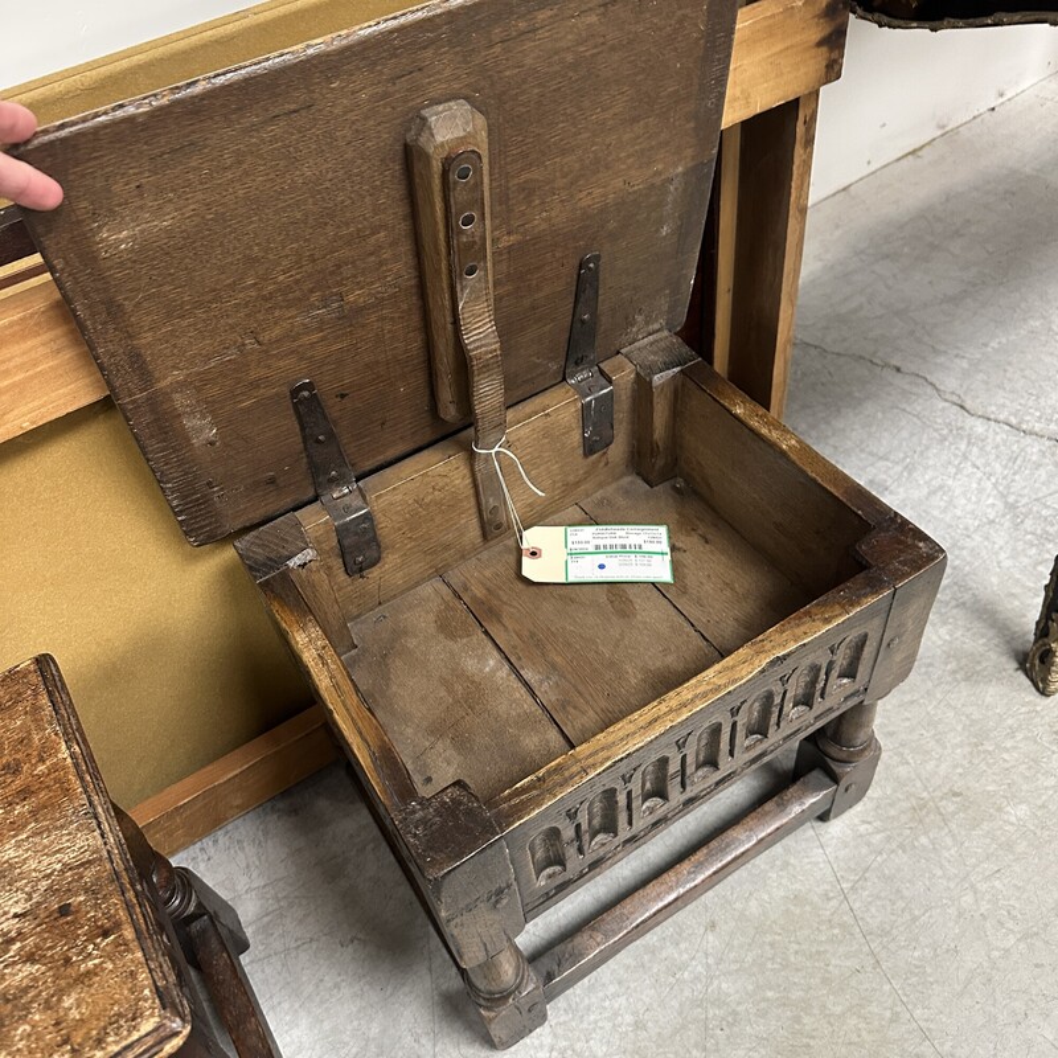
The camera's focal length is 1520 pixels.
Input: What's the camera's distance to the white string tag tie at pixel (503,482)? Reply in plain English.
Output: Roughly 43.4 inches.
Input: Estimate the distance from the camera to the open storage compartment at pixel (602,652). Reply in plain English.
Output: I'd say 43.0 inches.
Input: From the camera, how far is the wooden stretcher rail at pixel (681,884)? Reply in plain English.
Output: 45.1 inches, roughly.
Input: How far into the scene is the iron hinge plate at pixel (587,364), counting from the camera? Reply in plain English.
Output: 43.7 inches, roughly.
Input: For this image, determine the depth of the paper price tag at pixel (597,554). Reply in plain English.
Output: Close to 45.0 inches.
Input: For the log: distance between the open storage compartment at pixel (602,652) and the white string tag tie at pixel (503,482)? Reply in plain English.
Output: Straight line: 5.6 inches.
